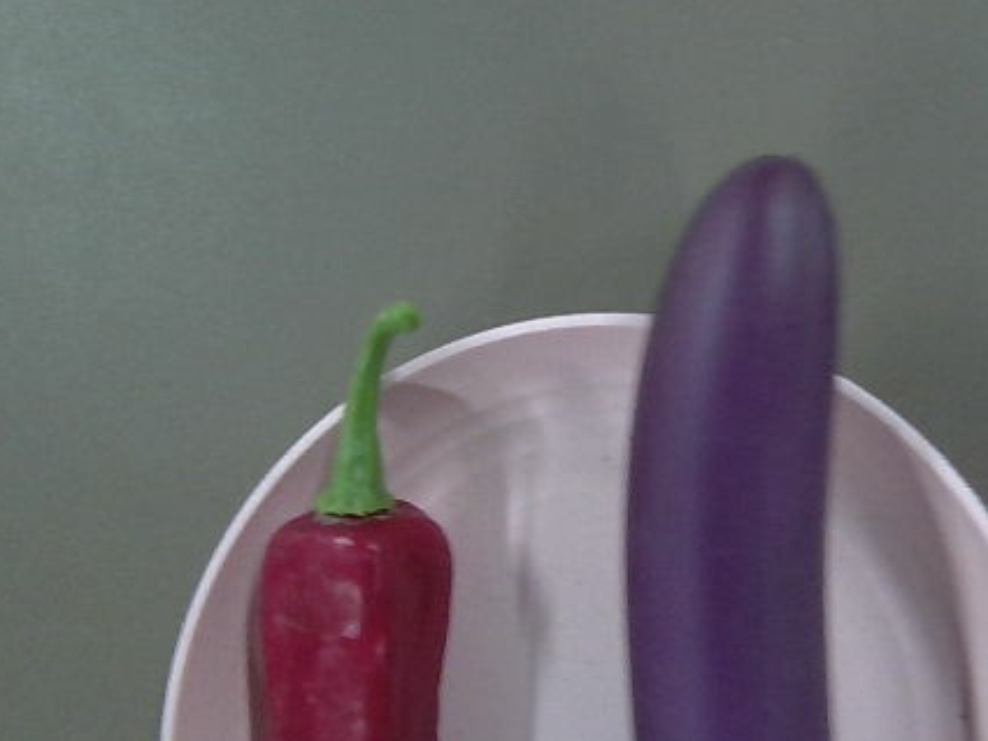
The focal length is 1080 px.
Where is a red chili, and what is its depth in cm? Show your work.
Position in the image: (356, 572)
Edges: (255, 625), (446, 637)
Apparent size = √((446 − 255)² + (637 − 625)²) = 191 px
Real size ≈ 4.3 cm
Depth = focal length × real size / apparent size = 1080 × 4.3 / 191 = 24.3 cm
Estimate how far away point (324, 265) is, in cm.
28.5
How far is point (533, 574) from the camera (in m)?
0.264
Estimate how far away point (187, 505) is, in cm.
28.7
